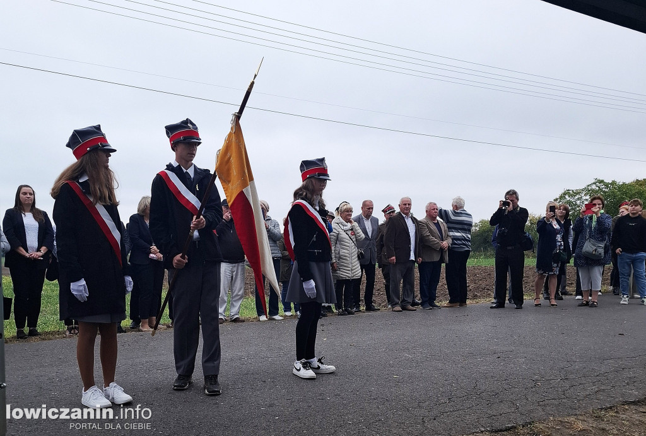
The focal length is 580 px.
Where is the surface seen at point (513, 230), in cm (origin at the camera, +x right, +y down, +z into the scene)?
(382, 25, 1171)

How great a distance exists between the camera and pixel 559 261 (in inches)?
486

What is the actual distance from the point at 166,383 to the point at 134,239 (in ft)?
14.0

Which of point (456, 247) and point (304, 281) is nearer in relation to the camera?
point (304, 281)

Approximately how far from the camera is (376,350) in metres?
7.14

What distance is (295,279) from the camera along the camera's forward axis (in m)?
5.97

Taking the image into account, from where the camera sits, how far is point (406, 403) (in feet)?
15.9

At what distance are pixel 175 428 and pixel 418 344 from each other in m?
4.03

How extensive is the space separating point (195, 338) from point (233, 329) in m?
3.73

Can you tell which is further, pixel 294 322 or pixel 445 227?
pixel 445 227

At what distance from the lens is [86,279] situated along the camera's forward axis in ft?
15.4

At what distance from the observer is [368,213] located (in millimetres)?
12195

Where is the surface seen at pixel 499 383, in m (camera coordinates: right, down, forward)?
(1.66, 1.56, 5.51)

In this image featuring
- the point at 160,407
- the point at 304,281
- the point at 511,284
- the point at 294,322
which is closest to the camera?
the point at 160,407

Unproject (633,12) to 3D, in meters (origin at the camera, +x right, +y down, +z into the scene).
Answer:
(1.97, -1.31, 3.71)

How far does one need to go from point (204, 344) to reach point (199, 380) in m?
0.56

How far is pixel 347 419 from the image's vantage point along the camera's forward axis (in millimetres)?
4441

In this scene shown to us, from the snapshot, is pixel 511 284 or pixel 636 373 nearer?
pixel 636 373

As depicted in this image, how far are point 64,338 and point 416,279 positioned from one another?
1413cm

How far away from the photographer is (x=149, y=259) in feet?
30.5

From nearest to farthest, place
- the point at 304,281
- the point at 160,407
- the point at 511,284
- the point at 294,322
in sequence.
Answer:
the point at 160,407 → the point at 304,281 → the point at 294,322 → the point at 511,284

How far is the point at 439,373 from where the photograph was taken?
5914 mm

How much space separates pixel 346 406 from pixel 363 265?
7.36 metres
